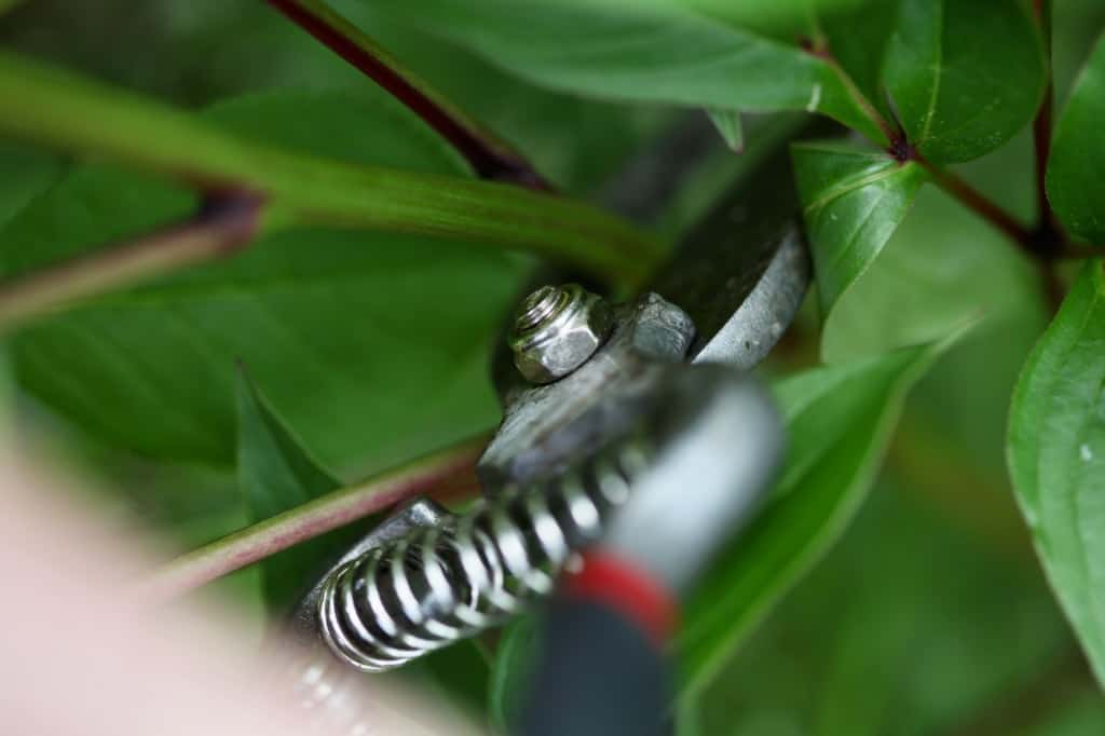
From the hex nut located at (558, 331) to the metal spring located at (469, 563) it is 1.2 inches.
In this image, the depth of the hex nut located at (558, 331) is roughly 8.1 inches.
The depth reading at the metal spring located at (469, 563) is 7.6 inches.
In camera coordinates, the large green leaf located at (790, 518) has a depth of 8.0 inches.
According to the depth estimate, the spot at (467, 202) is 8.8 inches from the camera.
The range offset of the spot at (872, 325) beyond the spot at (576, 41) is 3.4 inches.
